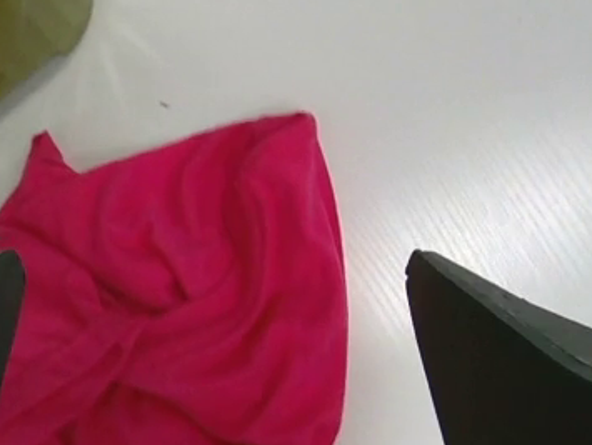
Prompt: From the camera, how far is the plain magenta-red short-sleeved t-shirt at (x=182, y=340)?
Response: 13.2 in

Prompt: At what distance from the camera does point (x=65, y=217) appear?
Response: 13.7 in

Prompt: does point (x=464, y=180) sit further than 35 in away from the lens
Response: Nope

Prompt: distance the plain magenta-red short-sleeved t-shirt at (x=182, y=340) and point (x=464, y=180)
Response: 6.8 in

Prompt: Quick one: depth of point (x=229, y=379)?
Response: 12.9 in

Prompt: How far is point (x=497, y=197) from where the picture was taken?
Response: 14.3 in

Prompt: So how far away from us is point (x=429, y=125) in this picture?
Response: 14.6 in

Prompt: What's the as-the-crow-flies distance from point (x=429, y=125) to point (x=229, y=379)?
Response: 6.9 in

